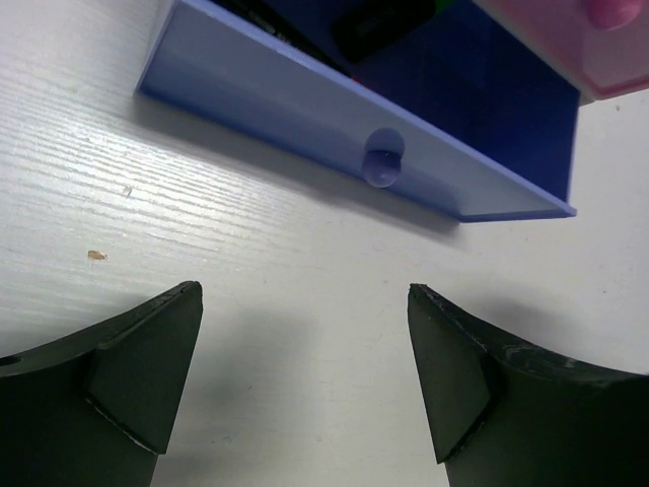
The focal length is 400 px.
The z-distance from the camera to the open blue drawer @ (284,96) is 0.153 m.
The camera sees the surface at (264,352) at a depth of 0.203 m.
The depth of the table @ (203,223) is 0.187 m.
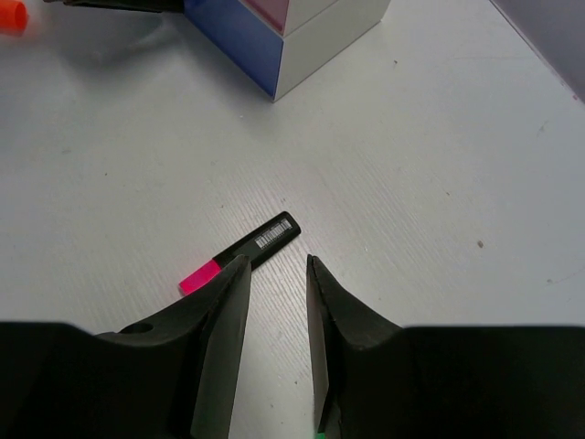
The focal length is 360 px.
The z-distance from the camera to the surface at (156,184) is 0.304 m.
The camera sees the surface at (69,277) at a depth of 0.272 m.
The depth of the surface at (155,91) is 0.329 m.
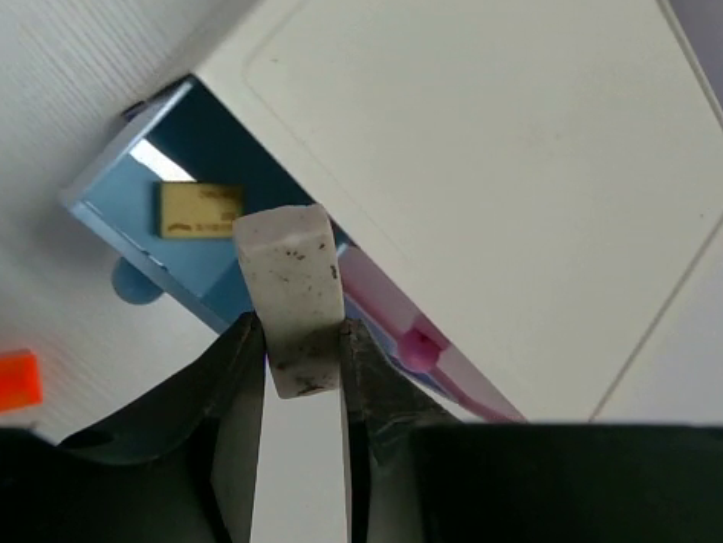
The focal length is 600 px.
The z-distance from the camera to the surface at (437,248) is 0.217 m.
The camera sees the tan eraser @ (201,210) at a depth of 0.231 m.
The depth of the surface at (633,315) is 0.275 m.
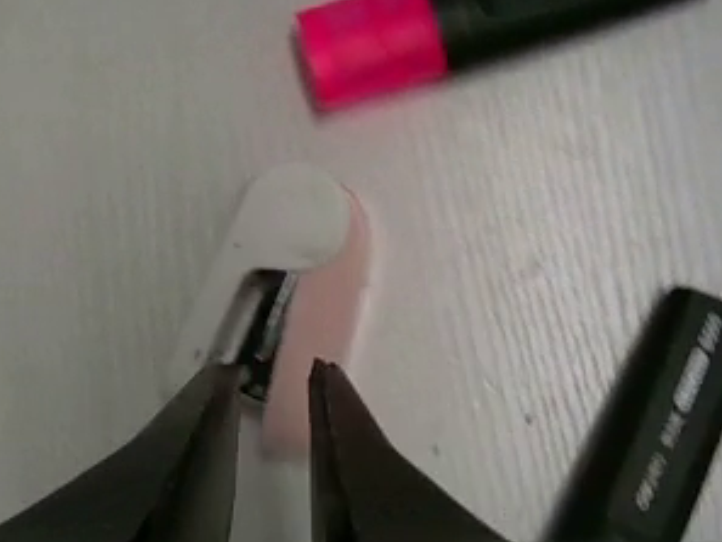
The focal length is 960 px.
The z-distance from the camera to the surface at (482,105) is 0.248 m.
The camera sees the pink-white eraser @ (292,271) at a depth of 0.220 m.
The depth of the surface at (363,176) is 0.247 m.
